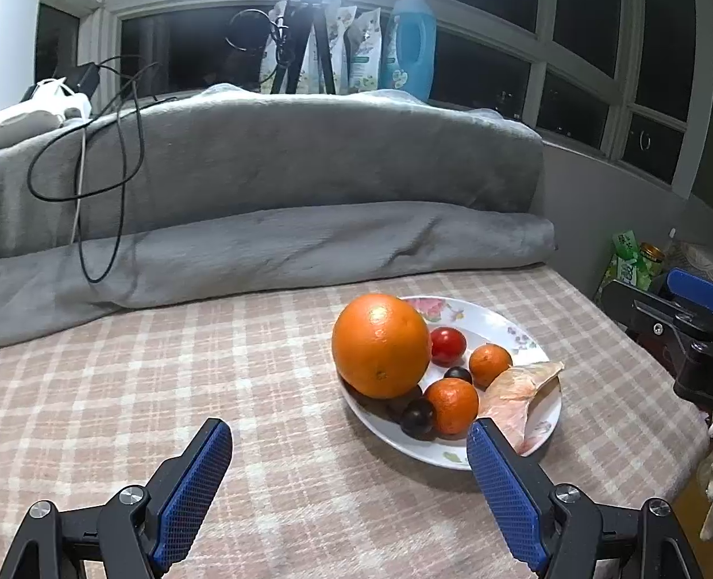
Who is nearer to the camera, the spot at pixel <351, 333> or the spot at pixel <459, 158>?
The spot at pixel <351, 333>
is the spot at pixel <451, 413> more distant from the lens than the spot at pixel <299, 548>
Yes
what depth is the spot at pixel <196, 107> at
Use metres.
0.293 m
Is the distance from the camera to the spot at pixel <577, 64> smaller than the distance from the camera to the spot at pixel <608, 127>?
Yes
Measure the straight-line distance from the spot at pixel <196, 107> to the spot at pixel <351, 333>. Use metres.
0.275 m
